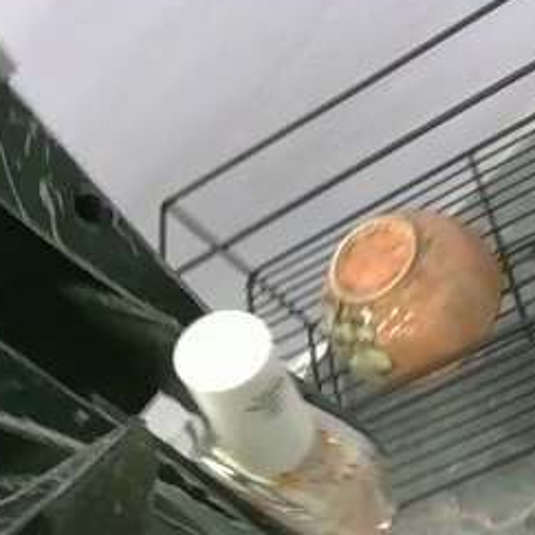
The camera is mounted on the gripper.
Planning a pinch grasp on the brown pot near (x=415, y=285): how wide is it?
approx. 11.9 cm
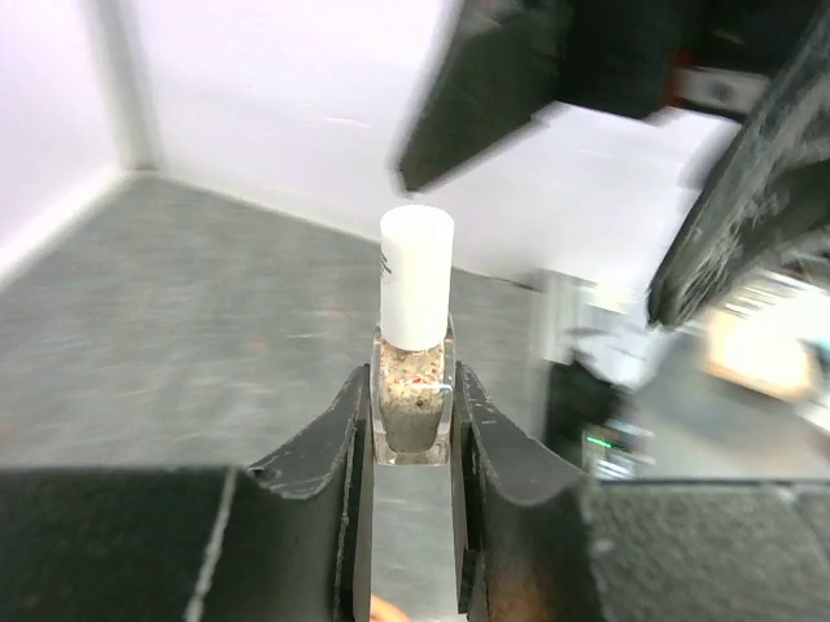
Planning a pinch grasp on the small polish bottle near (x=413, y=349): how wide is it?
approx. 1.9 cm
